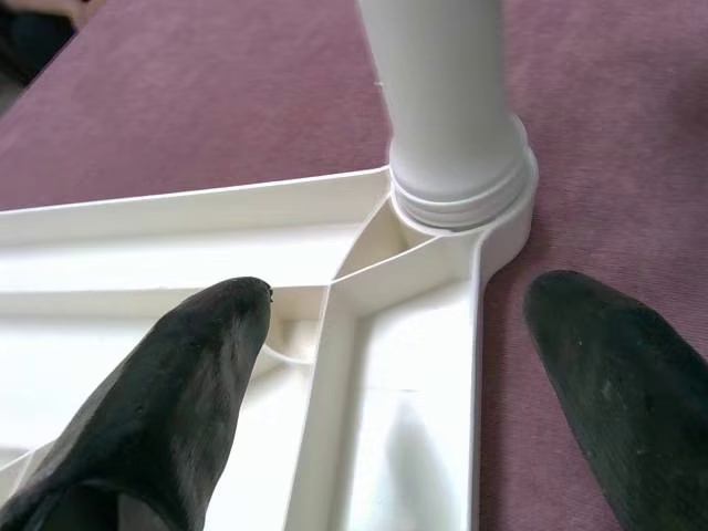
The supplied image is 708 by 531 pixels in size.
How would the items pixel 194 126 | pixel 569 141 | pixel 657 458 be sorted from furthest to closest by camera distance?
1. pixel 194 126
2. pixel 569 141
3. pixel 657 458

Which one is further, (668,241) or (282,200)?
(282,200)

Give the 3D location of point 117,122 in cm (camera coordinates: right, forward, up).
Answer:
(-21.6, 40.2, 12.8)

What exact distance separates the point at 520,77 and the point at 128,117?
13.00 inches

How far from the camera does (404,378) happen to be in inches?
6.68

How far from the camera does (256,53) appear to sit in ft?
1.192

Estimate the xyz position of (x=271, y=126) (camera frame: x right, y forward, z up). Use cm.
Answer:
(-5.8, 30.2, 9.3)

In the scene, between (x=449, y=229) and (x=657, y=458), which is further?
(x=449, y=229)

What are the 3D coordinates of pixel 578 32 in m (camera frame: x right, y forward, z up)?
(0.123, 0.250, 0.130)

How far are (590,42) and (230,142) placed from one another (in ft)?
0.749

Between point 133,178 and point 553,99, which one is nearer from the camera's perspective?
point 553,99

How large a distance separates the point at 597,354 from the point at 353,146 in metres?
0.207

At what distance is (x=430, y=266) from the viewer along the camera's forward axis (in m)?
0.173

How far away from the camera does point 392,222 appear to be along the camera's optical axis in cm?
18.7

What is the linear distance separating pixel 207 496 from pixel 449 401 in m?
0.107

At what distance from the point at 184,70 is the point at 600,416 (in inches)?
16.93

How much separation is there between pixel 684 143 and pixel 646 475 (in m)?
0.182

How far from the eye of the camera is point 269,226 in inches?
9.43

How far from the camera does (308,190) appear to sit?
212 mm

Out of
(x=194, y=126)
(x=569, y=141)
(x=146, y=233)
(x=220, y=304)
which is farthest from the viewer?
(x=194, y=126)

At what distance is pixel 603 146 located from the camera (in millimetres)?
206

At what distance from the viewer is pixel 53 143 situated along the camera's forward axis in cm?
43.7

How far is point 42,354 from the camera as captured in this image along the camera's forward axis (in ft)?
0.823
